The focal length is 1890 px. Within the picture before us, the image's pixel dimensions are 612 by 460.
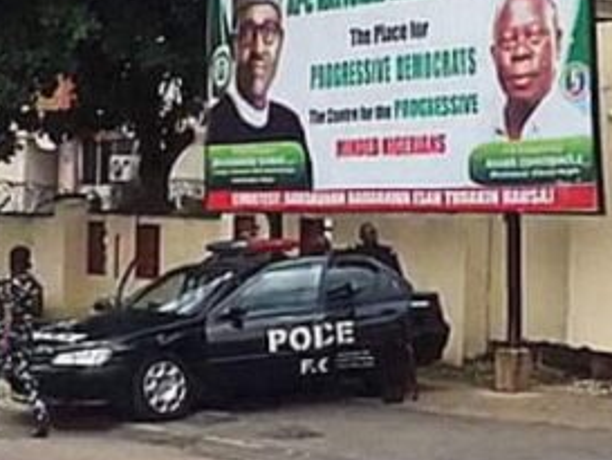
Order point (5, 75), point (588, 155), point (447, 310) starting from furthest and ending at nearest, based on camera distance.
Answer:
point (5, 75)
point (447, 310)
point (588, 155)

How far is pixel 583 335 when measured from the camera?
61.6 ft

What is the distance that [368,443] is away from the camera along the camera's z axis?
14922 millimetres

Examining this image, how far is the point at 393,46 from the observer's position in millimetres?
19175

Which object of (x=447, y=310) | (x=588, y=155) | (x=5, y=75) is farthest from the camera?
(x=5, y=75)

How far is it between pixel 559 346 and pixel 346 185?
2.78 meters

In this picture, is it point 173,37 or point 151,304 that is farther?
point 173,37

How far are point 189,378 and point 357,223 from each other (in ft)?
17.2

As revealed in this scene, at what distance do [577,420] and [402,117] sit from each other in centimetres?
415

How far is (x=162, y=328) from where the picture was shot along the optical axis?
1650cm

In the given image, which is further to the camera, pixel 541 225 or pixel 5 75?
pixel 5 75

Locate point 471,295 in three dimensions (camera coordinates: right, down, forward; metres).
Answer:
(1.76, 0.69, 20.19)

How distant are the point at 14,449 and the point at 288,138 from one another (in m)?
6.97

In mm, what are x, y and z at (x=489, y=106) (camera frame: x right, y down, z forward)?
(1753, -1177, 18099)

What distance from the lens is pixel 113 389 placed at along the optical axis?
52.7ft

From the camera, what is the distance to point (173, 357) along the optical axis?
54.2 ft

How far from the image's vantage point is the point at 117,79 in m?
27.0

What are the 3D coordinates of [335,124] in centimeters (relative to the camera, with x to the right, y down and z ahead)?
(31, -111, 2002)

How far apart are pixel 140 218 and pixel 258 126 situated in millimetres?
6026

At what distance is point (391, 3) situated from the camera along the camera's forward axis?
19134mm

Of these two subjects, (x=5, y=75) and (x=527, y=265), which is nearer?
(x=527, y=265)

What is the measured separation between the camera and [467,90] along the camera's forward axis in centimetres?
1831

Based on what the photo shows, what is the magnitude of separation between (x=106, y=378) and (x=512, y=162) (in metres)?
4.50
